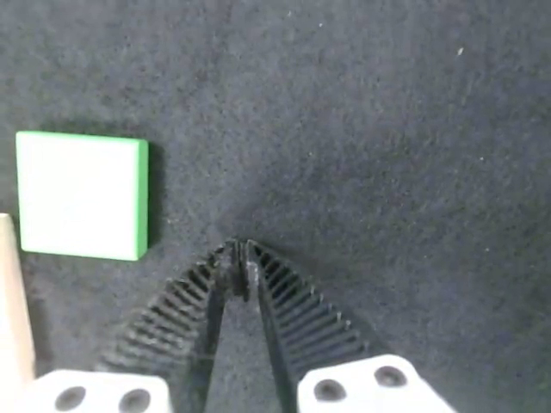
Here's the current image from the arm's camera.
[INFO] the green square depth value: 4.5 inches
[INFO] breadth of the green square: 1.5 inches
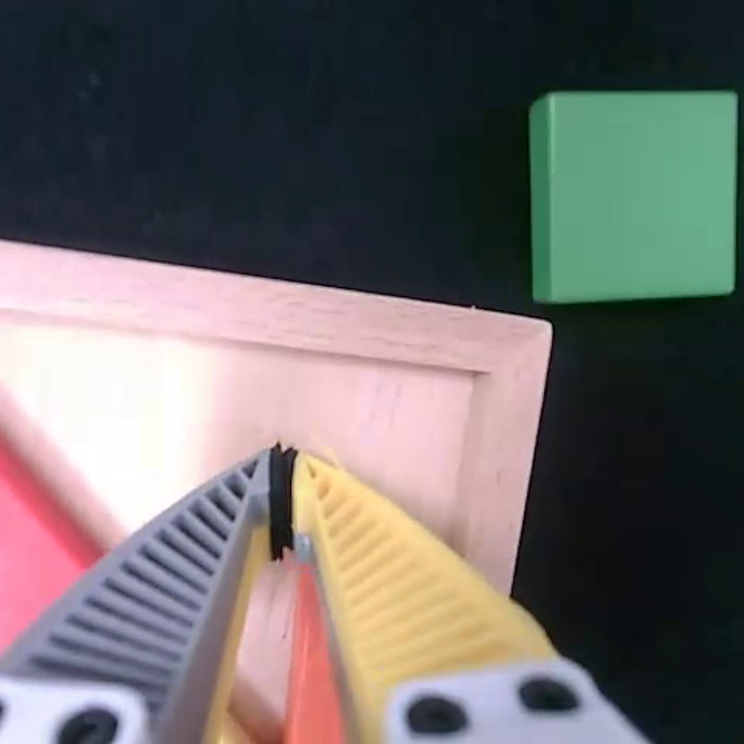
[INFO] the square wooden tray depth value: 5.3 inches
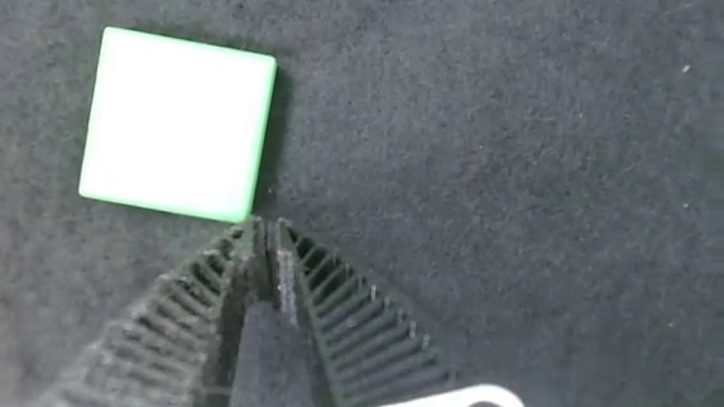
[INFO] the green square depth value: 4.7 inches
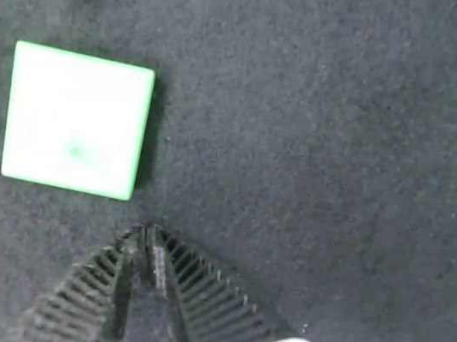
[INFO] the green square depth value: 4.1 inches
